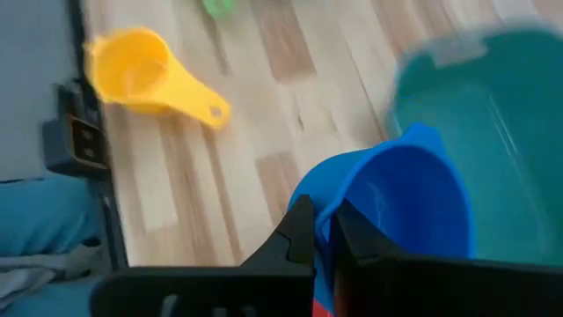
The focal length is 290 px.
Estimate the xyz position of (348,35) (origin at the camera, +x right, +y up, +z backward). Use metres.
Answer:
(0.071, 0.140, -0.319)

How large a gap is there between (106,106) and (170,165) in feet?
0.342

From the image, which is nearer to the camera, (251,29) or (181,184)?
(181,184)

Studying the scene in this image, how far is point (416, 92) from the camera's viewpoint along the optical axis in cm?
28.7

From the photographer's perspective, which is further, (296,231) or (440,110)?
(440,110)

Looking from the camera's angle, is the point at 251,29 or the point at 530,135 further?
the point at 251,29

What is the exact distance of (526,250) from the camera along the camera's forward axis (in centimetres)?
25.4

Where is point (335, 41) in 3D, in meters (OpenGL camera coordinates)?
(0.056, 0.133, -0.318)

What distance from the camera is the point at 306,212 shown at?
8.7 centimetres

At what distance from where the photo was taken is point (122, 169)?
293 millimetres

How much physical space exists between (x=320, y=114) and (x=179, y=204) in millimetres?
171

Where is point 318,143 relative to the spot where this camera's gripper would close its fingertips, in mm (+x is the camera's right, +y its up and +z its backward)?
(23, 35, -181)

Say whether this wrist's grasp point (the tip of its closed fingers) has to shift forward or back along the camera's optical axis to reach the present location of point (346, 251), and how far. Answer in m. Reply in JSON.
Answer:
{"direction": "back", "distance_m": 0.044}

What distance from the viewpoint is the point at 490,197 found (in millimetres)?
268

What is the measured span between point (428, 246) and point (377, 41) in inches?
10.17

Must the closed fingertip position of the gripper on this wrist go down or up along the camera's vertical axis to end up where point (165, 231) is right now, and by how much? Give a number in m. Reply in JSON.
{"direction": "down", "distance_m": 0.052}

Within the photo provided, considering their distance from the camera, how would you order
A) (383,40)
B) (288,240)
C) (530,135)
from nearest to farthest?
(288,240)
(530,135)
(383,40)

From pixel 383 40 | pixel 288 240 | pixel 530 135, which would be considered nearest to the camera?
pixel 288 240

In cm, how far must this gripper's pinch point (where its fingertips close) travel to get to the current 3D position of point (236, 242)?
18.3

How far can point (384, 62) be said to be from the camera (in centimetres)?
30.9

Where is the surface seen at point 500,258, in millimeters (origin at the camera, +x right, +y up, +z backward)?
(196, -90, -255)

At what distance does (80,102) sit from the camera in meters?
0.296

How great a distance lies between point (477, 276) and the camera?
34 mm

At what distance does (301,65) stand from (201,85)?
112 mm

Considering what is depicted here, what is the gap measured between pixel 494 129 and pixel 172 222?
1.101ft

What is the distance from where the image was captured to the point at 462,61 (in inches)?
10.22

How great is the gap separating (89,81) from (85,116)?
62 mm
